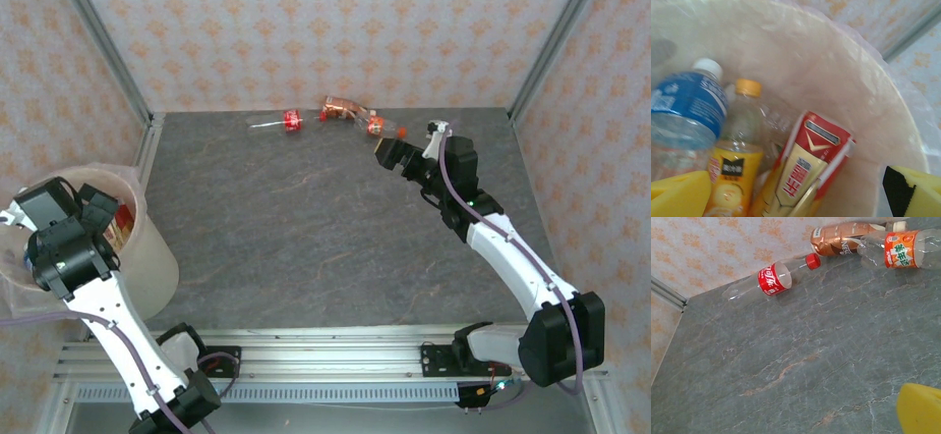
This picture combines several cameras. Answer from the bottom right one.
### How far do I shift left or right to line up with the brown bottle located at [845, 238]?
135 mm right

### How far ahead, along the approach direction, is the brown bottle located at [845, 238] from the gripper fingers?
385 mm

